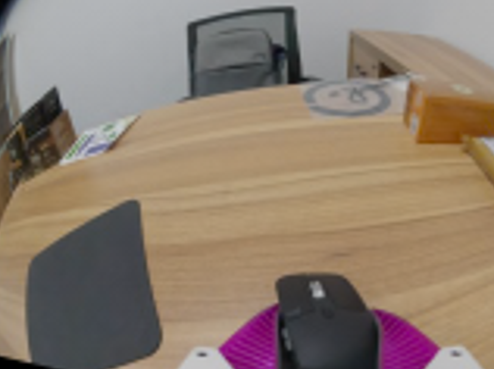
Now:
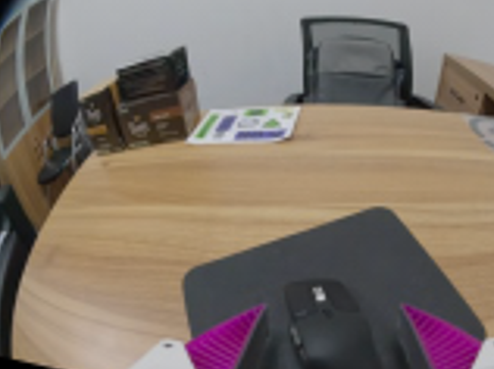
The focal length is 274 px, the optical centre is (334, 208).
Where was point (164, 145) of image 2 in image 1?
[49, 169]
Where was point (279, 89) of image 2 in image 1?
hidden
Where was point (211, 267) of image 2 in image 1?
[37, 258]
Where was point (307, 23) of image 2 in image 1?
[194, 26]
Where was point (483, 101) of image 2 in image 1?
[378, 69]
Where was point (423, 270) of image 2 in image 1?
[130, 260]
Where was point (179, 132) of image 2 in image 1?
[56, 157]
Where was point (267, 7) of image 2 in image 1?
[179, 16]
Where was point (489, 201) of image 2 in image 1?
[256, 176]
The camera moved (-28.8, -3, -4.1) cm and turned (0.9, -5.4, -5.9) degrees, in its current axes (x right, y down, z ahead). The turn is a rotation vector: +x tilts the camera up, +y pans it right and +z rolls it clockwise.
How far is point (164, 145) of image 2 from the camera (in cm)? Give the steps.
Match in image 1: (49, 169)
Lens distortion: too large to triangulate
Depth ~ 44.0 cm
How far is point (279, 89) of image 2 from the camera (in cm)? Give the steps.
Match in image 1: hidden, so can't triangulate
Depth ~ 157.6 cm
